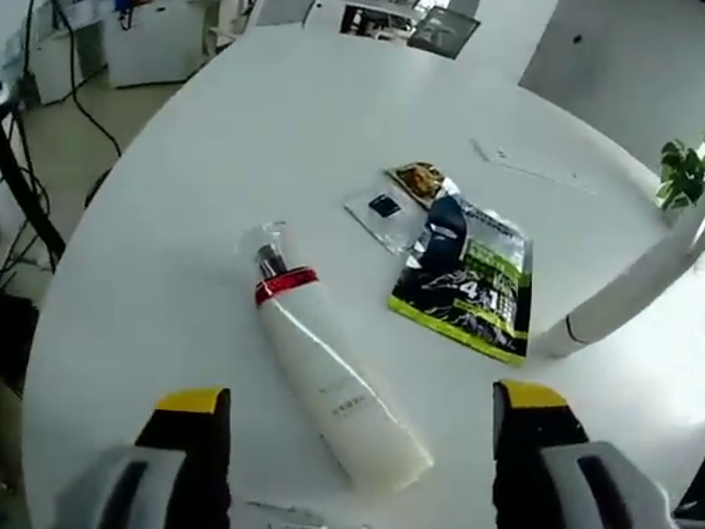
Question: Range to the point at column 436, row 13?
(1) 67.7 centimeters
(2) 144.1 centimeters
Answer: (2)

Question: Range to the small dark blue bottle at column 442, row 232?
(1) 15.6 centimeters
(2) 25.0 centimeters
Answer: (2)

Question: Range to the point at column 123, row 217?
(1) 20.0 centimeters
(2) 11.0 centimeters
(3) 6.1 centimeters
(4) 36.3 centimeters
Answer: (1)

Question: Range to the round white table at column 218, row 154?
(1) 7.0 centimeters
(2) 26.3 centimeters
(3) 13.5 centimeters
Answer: (2)

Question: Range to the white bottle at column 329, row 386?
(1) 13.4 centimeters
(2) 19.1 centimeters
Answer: (1)

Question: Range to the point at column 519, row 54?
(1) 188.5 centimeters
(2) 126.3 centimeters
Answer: (1)

